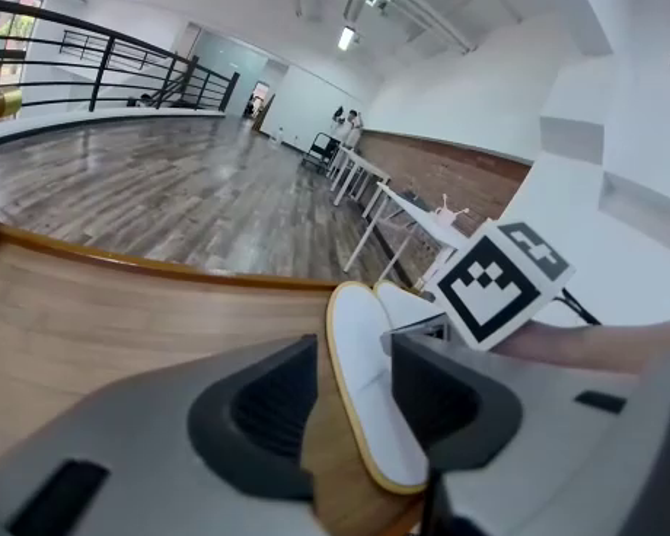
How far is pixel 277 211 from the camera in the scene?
2038 millimetres

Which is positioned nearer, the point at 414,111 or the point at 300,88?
the point at 414,111

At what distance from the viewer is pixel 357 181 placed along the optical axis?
397.2cm

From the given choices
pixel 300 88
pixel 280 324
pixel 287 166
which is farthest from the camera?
pixel 300 88

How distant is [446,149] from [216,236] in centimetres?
232.3

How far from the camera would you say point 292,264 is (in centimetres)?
152.5

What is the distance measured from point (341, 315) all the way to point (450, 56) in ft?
12.455

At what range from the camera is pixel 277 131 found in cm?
428.1

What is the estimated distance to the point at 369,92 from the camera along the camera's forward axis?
4.236m

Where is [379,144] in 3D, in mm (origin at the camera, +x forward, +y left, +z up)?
(3762, -844, 2381)

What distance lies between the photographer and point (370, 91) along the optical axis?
13.821 ft

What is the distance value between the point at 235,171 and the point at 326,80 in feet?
12.638

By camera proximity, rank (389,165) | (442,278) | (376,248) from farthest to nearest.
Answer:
(389,165) > (376,248) > (442,278)

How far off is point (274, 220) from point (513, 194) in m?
1.919

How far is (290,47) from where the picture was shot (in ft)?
11.773

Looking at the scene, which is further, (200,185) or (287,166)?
(287,166)

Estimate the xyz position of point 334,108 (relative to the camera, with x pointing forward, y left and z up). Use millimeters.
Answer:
(4463, 87, 3847)

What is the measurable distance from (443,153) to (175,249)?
2512 mm

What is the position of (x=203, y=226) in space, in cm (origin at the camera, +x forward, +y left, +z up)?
(133.8, 87.6, 24.8)

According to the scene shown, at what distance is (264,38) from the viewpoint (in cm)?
342.0

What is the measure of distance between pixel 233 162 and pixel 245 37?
4286 mm

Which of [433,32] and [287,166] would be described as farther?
[287,166]

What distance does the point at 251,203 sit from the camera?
1922 mm
